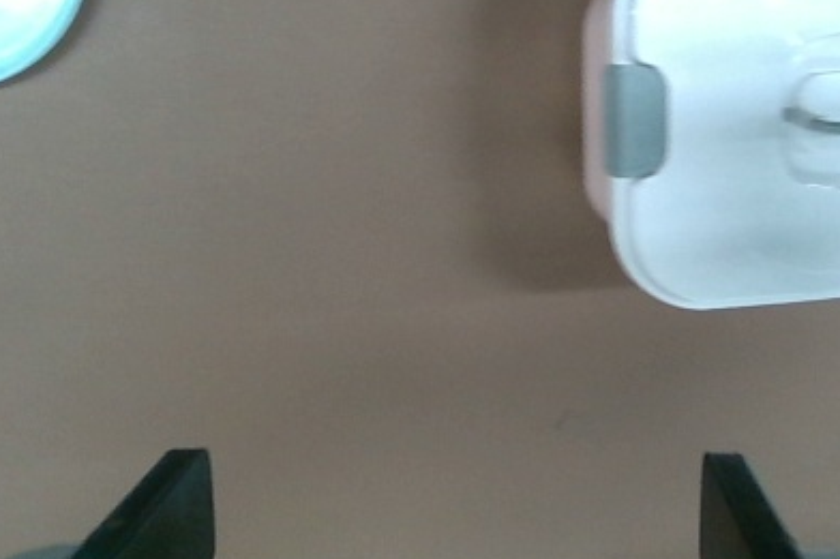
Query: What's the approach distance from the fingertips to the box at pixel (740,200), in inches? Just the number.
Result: 13.4
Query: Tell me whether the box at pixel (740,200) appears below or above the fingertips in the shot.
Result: above
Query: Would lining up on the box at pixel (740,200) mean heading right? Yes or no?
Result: yes
